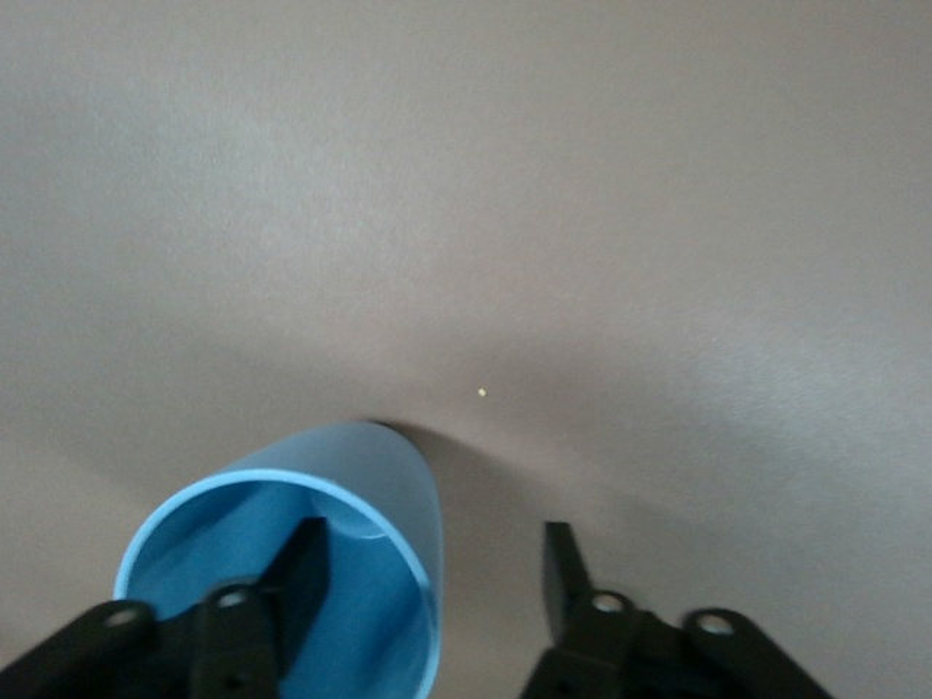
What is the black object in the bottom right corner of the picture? A gripper finger
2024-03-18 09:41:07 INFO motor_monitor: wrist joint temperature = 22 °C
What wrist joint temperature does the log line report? The log line reports a wrist joint temperature of 22 °C.
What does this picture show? A light-blue cup sits on a plain greyish surface, with two black gripper fingers at the bottom of the view and one of them reaching into the cup.
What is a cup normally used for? Holding drinks
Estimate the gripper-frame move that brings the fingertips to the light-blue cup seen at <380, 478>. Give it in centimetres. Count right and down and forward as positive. (-1.3, -3.1, -1.2)
